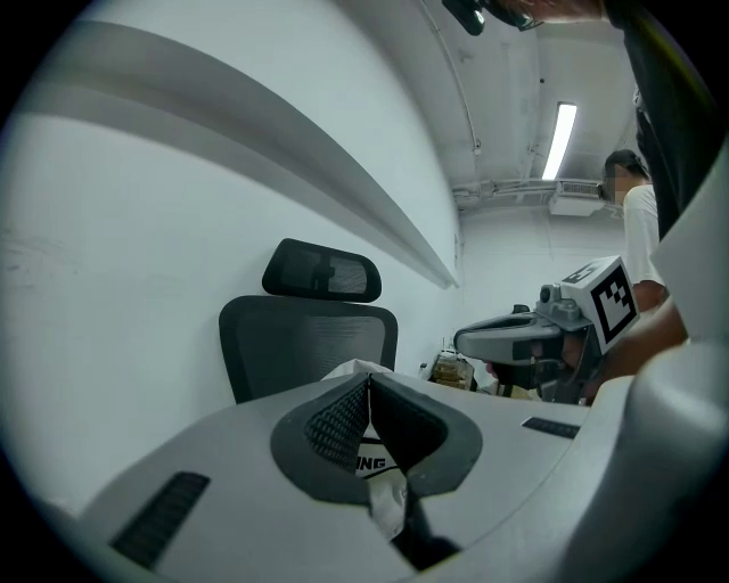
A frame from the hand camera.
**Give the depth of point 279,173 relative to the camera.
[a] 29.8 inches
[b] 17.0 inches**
[b]

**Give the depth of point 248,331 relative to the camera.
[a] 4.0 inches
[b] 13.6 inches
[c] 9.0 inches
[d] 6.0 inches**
[b]

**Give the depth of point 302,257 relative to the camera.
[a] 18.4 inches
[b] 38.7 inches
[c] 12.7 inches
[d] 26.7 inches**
[a]

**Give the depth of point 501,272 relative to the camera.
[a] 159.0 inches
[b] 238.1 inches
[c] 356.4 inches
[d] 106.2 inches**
[d]

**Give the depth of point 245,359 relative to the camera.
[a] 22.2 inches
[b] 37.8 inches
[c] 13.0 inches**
[c]

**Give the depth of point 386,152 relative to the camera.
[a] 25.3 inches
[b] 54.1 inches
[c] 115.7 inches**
[a]

